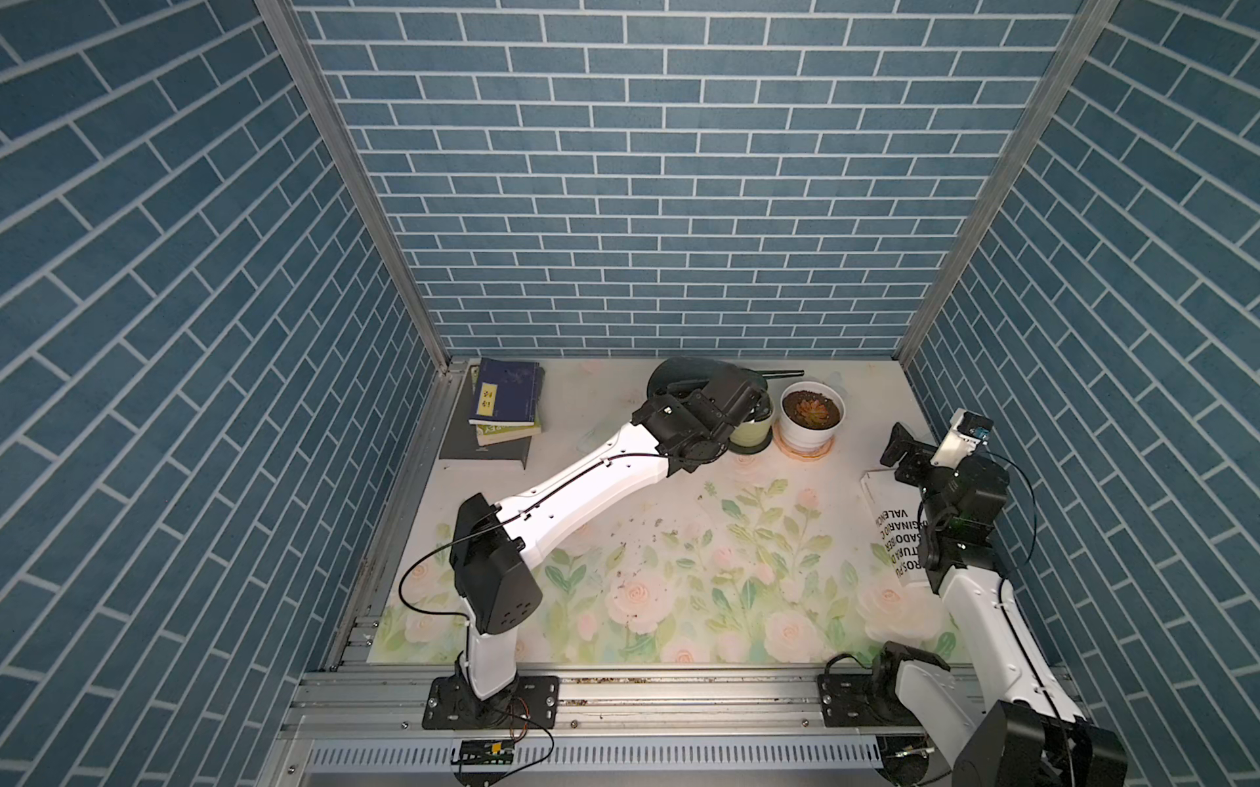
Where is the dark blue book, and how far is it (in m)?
(497, 377), 1.087 m
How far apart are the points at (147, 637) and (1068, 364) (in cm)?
129.6
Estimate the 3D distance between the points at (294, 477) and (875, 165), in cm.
113.4
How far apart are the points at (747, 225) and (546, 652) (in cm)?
88.0
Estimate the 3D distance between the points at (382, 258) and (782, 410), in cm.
88.9
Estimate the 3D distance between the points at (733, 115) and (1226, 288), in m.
0.693
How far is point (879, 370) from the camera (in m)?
1.234
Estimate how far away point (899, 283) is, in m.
1.106
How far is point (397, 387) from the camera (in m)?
1.062
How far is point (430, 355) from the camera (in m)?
1.221
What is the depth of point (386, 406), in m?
1.026
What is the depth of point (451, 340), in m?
1.222
